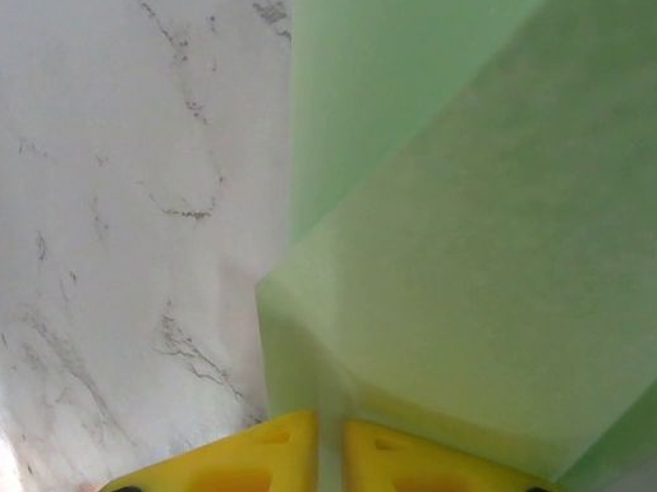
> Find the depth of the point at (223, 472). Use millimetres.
71 millimetres from the camera.
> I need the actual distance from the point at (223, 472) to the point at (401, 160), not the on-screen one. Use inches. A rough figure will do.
My estimate is 2 inches.
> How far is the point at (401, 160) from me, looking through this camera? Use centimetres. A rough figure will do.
The point at (401, 160) sits about 7 centimetres away.
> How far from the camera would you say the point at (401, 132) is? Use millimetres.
Maybe 69 millimetres.
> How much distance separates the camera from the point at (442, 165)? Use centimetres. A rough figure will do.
About 7 centimetres.
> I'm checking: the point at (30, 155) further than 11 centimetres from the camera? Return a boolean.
true
